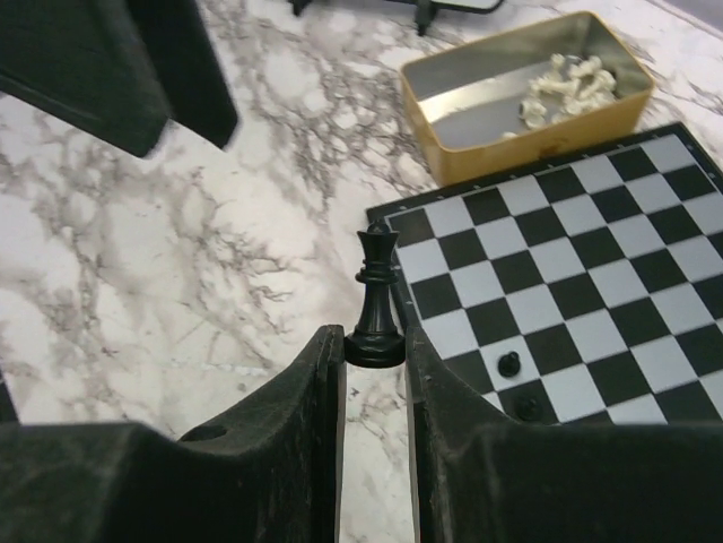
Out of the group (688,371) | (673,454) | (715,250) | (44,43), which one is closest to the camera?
(673,454)

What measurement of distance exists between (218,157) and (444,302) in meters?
0.267

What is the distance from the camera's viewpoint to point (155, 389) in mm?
375

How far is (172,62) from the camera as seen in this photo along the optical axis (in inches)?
6.85

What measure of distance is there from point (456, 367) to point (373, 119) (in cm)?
26.1

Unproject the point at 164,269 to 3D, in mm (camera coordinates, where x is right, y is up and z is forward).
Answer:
(-166, 1, 426)

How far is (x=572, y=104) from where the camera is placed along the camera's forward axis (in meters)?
0.414

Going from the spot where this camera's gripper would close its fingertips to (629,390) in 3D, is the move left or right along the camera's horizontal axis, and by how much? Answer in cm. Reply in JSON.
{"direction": "right", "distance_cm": 17.0}

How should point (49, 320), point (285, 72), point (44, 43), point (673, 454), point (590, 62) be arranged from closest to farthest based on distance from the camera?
1. point (673, 454)
2. point (44, 43)
3. point (49, 320)
4. point (590, 62)
5. point (285, 72)

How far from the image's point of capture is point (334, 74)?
0.513m

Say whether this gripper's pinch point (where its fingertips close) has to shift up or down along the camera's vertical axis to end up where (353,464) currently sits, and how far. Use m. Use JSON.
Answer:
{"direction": "down", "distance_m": 0.109}

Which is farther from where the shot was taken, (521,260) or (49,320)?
(49,320)

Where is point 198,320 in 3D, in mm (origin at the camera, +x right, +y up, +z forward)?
(-129, -39, 398)

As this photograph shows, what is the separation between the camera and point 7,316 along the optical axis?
16.76 inches

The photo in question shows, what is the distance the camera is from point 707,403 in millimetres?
295

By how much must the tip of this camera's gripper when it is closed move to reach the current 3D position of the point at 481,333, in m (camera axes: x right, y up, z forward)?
(0.080, -0.023, 0.191)

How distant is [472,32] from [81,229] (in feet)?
1.426

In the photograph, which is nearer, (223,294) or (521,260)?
(521,260)

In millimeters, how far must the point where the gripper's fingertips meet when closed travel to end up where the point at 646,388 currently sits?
245

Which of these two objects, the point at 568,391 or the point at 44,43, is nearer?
the point at 44,43

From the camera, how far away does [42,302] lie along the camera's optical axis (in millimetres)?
428

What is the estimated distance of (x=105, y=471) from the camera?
3.3cm

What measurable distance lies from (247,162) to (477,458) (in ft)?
1.533

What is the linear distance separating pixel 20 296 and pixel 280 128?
27.1cm

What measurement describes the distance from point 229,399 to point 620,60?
436 millimetres

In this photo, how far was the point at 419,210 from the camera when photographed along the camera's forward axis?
0.396 meters

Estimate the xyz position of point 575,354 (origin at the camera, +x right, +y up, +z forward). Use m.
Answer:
(0.145, -0.056, 0.322)
